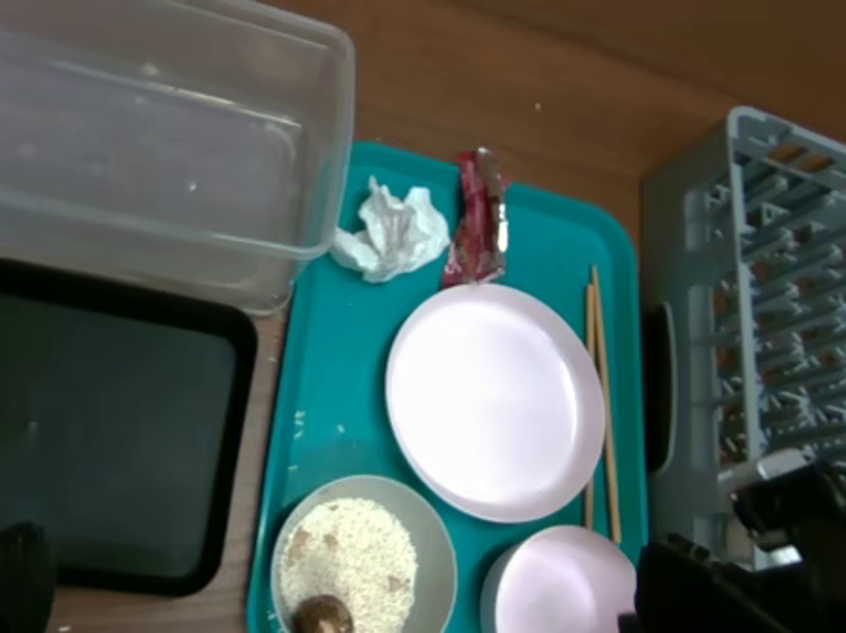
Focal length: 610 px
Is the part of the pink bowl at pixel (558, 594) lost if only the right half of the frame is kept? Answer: no
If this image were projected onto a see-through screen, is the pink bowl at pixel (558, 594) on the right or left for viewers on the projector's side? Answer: right
